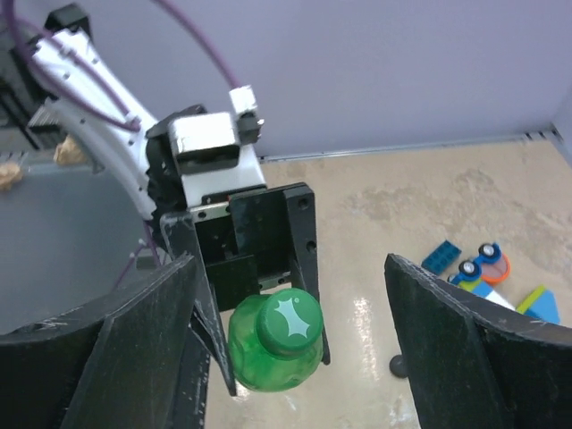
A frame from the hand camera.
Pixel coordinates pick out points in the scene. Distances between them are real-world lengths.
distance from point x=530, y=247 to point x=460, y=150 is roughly 10.0 inches
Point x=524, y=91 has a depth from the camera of 28.8 inches.
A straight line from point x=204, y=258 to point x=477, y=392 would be 8.7 inches long.
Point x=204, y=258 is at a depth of 10.5 inches.
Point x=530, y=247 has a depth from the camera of 23.4 inches.
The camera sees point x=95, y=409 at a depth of 3.0 inches.
